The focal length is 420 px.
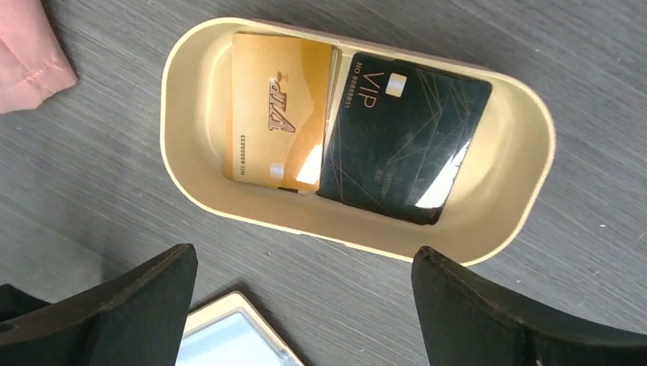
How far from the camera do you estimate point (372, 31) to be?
22.4cm

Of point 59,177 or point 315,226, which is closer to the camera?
point 315,226

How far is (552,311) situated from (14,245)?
36.6cm

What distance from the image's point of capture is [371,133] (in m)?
0.235

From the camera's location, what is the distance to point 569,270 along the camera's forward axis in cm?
25.9

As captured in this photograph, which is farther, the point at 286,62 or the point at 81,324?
the point at 286,62

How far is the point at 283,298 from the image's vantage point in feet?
0.966

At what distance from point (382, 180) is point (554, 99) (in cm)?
10.0

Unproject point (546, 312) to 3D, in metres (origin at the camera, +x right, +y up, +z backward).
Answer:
(0.046, -0.027, -0.085)

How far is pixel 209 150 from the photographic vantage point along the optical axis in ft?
0.820

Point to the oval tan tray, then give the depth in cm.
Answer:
(195,75), 22.9 cm

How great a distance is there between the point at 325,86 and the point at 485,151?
0.317 feet

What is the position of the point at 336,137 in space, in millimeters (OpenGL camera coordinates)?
(7, 26, -238)

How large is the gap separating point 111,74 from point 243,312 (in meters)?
0.180

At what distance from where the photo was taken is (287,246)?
27.9cm

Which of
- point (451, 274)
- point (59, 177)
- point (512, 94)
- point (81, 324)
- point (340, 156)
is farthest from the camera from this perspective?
point (59, 177)

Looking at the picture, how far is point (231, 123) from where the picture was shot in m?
0.242

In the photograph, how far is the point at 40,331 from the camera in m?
0.067
